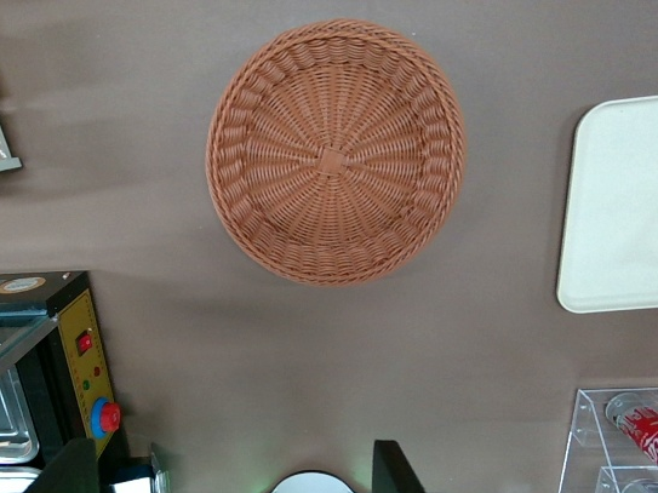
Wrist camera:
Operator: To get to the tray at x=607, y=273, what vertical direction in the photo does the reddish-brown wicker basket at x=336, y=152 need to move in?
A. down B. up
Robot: A
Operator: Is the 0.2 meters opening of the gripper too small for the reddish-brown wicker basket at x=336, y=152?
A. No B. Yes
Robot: B
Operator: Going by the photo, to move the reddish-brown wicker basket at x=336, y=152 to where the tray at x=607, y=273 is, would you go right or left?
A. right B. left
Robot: A
